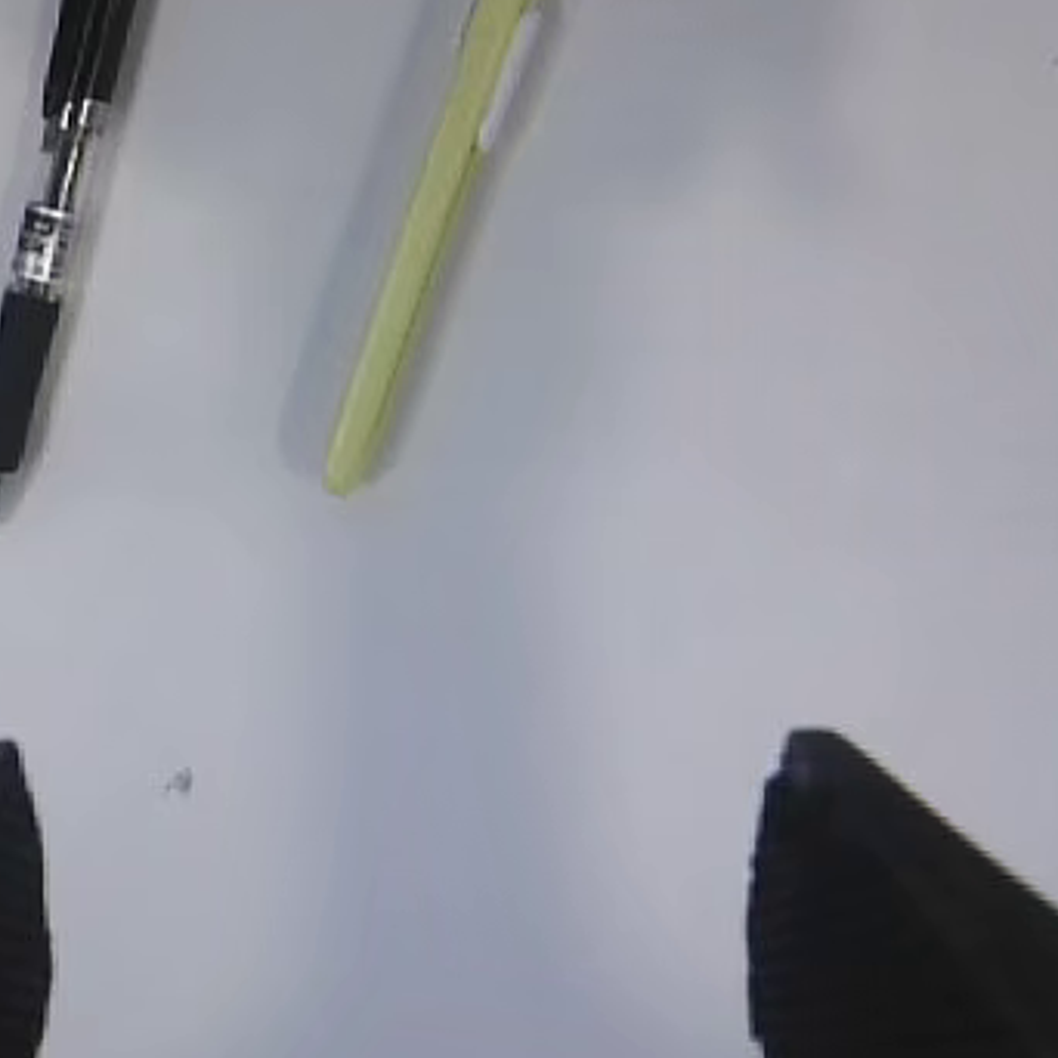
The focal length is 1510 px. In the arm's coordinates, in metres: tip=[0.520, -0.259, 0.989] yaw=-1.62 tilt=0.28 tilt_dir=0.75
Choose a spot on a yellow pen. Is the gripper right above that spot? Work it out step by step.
Yellow pen: at (502, 26)
Spot straight below the gripper: (562, 368)
Offset right in the image ≈ -0.013 m
Offset up in the image ≈ 0.066 m
Image right, in the arm's axes = (cos(yaw), sin(yaw)) = (cos(-1.62), sin(-1.62)) = (-0.049, -0.999)
Image up, in the arm's axes = (-sin(yaw), cos(yaw)) = (0.999, -0.049)
Move = offset right · image right + offset up · image up = -0.013 · (-0.049, -0.999) + 0.066 · (0.999, -0.049) = (0.067, 0.010) m
New position = tip + move = (0.520, -0.259) + (0.067, 0.010) = (0.587, -0.249) m
Length of the move = √(0.067² + 0.010²) = 0.068 m
Lined up (within 0.02 m)? 0.068 ≥ 0.02, so no
